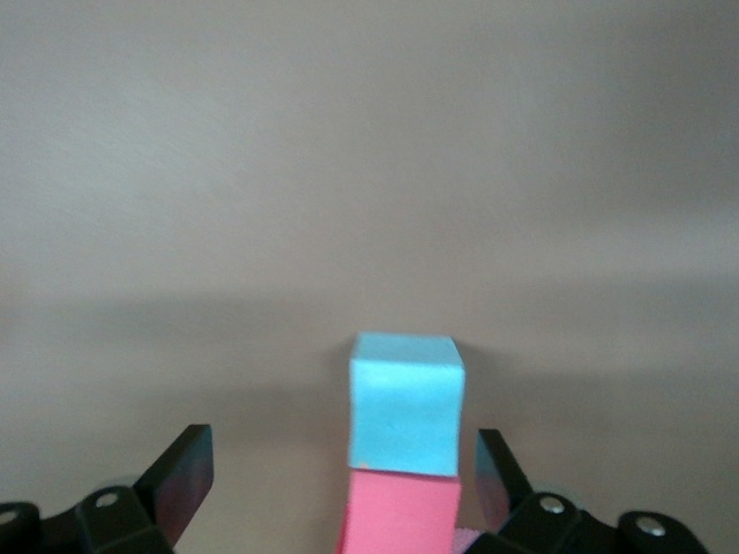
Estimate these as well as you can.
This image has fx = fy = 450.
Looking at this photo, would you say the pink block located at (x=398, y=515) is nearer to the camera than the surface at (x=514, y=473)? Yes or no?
no
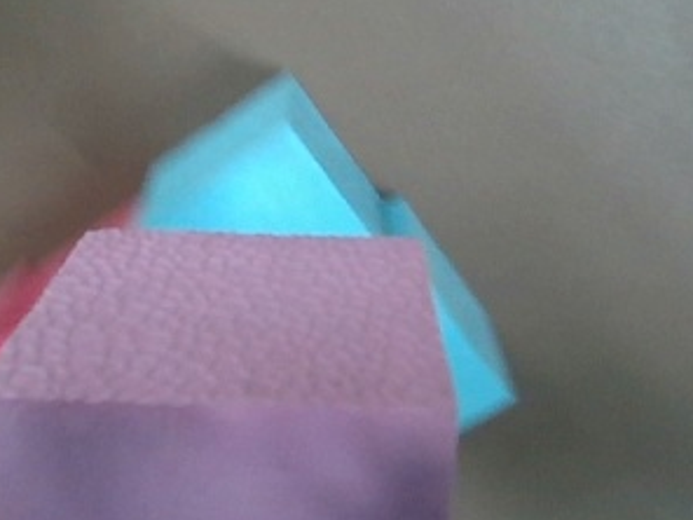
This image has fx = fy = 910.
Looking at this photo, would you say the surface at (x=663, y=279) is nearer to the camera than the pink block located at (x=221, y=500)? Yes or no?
no
